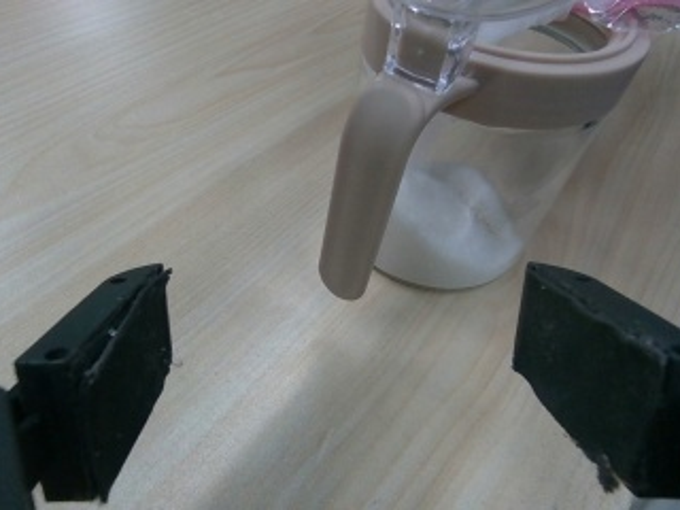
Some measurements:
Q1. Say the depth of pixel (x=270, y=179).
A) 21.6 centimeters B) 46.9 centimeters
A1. A

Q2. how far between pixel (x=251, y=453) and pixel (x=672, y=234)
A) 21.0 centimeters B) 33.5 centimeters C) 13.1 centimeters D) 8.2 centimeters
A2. A

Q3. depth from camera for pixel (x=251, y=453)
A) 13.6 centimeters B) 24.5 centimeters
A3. A

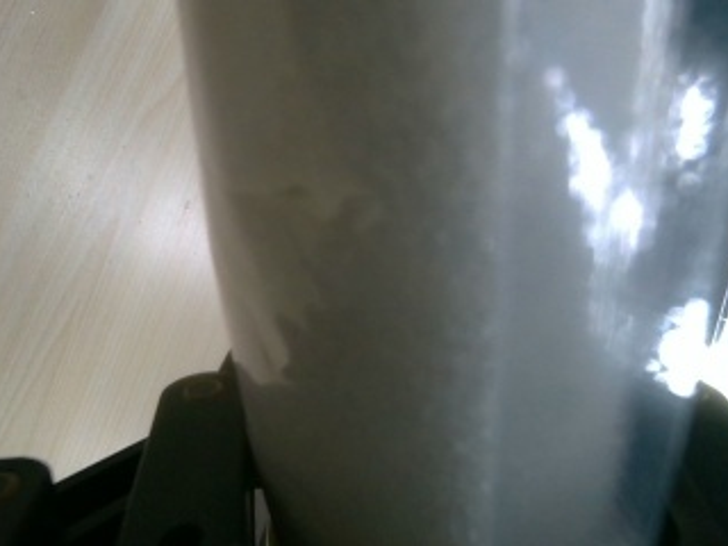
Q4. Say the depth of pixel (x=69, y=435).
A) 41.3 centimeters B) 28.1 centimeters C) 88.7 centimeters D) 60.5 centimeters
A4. B

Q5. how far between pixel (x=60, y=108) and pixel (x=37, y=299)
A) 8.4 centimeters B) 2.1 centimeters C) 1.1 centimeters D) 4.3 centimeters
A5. A

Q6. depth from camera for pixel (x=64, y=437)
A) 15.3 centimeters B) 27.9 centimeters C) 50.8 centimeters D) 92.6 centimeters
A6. B

